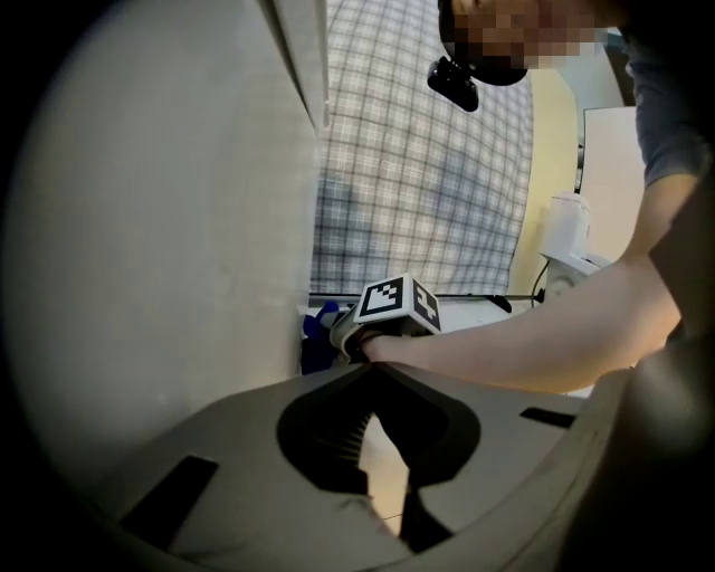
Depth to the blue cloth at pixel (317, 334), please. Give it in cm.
27.2 cm
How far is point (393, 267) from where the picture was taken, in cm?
56.2 cm
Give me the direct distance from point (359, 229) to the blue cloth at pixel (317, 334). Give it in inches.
13.3 in
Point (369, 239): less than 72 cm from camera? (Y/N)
Y
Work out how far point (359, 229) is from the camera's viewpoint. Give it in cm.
49.1 cm
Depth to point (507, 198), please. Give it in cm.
53.9 cm
